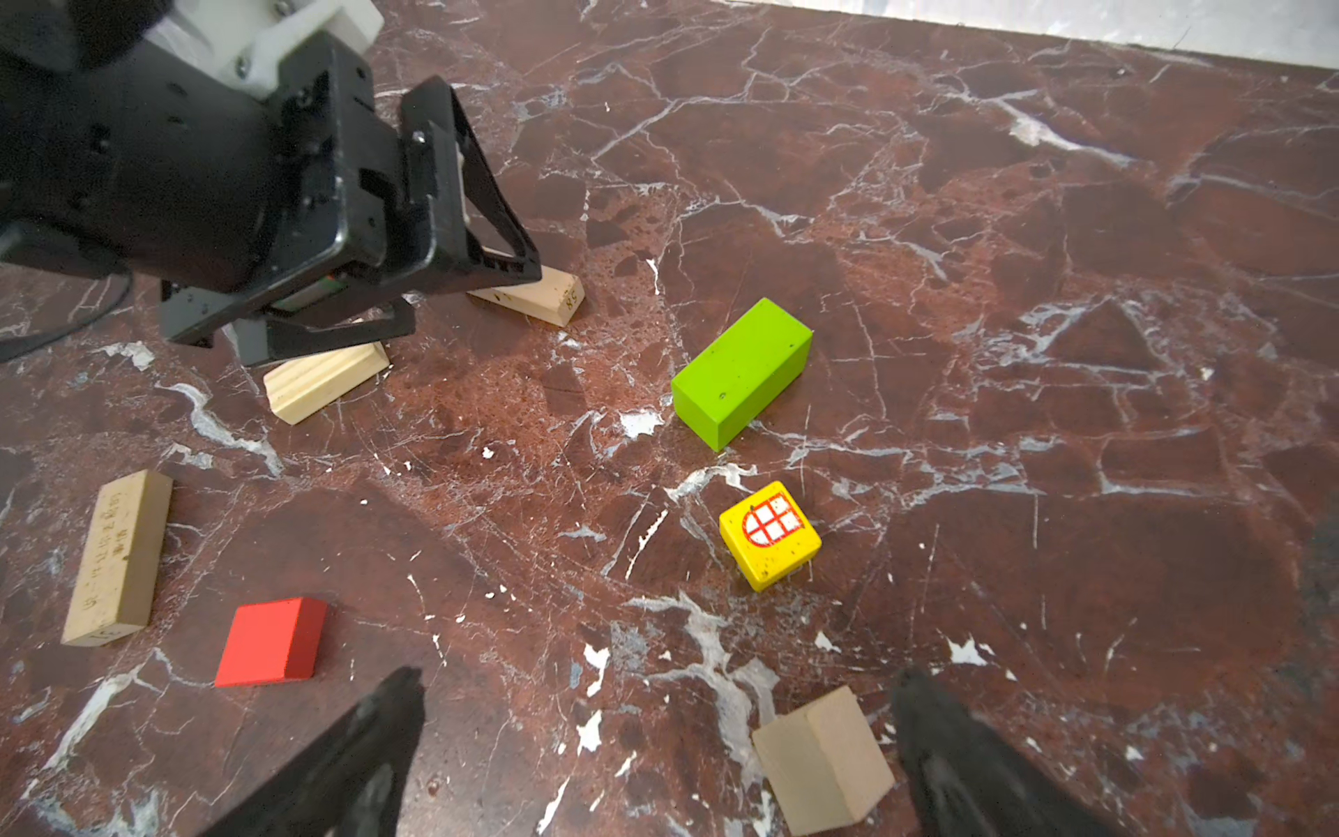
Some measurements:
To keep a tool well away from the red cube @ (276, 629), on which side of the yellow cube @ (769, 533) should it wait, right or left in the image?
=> Right.
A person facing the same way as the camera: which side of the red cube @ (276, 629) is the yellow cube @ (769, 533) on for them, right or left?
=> Right.
